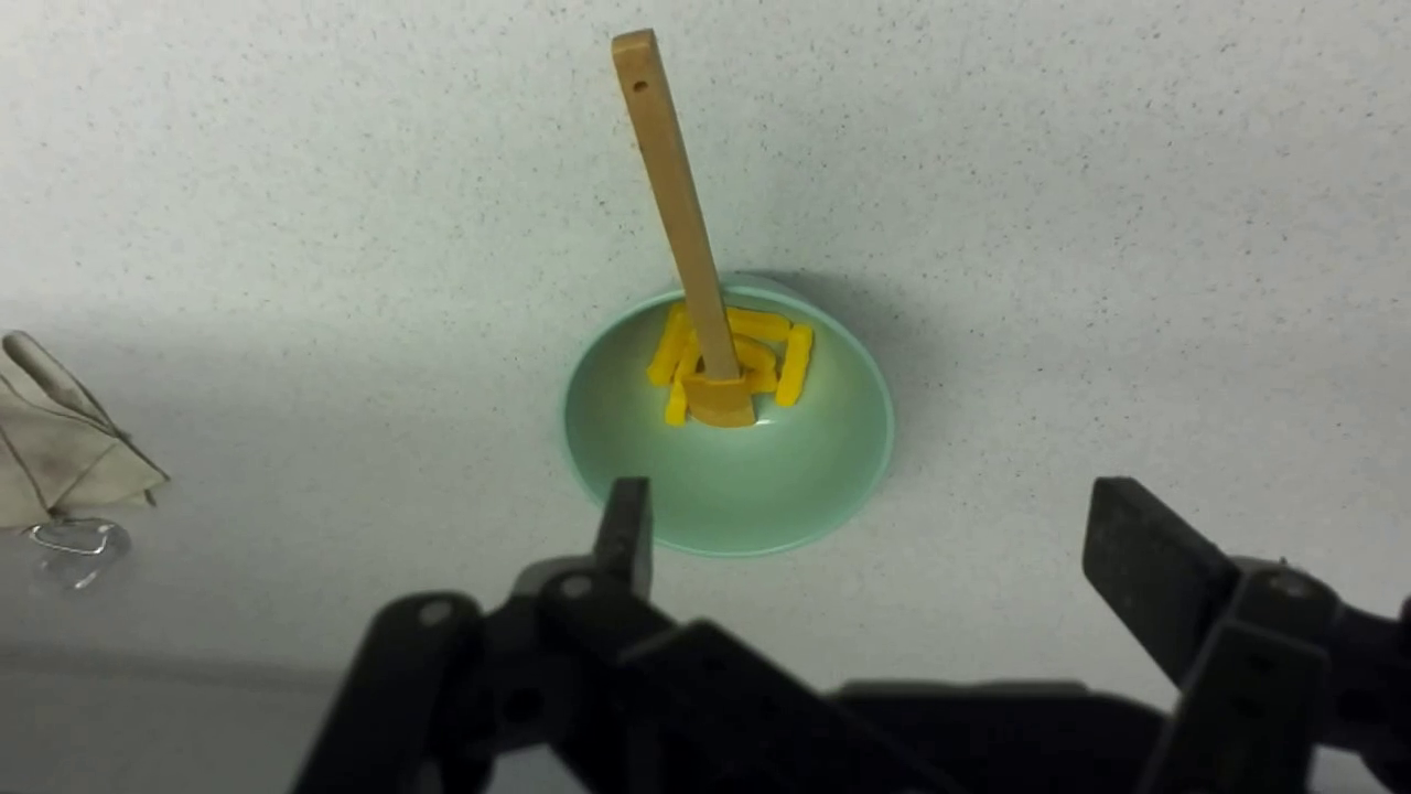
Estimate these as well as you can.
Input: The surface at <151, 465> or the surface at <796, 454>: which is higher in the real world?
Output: surface at <796, 454>
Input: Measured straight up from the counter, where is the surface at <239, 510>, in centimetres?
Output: 0.0
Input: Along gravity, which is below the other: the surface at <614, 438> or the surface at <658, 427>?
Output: surface at <658, 427>
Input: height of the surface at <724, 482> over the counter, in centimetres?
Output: 3.7
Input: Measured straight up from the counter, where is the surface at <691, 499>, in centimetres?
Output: 4.9
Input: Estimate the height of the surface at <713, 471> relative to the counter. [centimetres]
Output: 3.2
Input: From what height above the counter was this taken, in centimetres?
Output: 40.9
